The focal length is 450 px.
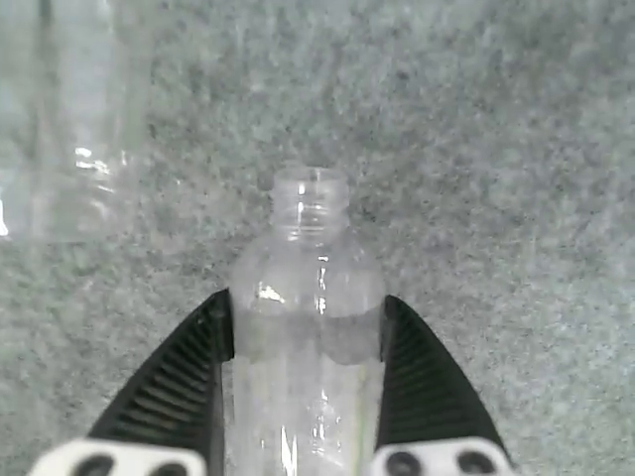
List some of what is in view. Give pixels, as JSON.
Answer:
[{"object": "clear open-necked bottle", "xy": [307, 289]}]

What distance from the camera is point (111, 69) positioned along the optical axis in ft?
0.373

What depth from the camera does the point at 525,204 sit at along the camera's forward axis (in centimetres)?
13.2

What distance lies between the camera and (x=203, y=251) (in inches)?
5.21

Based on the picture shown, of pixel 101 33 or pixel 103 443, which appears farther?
pixel 101 33

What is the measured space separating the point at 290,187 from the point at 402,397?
0.062 m

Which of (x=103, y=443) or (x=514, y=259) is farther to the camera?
(x=514, y=259)

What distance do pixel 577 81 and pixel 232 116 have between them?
93 mm

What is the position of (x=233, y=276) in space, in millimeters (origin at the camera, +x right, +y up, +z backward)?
(-27, -11, -130)

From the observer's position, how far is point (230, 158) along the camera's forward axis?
123mm

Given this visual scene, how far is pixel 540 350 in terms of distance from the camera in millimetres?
150

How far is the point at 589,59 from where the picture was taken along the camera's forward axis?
119 mm

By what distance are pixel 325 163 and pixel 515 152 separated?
5.3 centimetres

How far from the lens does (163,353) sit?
0.101 meters

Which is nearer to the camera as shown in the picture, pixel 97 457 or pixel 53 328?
pixel 97 457

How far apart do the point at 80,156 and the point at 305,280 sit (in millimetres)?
69

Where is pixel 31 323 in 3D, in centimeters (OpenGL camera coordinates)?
(-9.1, -2.6, -13.8)

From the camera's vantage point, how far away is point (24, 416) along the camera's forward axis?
0.150 m
